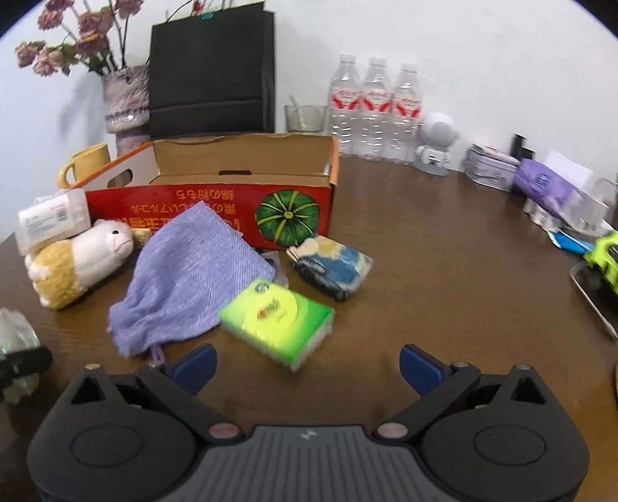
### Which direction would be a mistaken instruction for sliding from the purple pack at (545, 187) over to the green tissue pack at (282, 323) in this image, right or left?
right

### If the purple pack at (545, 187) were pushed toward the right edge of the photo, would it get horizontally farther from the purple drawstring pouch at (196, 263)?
yes

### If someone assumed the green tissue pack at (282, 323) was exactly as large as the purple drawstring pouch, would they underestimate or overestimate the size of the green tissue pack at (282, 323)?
overestimate

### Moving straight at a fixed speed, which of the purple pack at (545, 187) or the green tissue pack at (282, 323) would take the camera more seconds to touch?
the purple pack

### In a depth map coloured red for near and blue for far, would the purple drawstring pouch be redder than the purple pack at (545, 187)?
yes

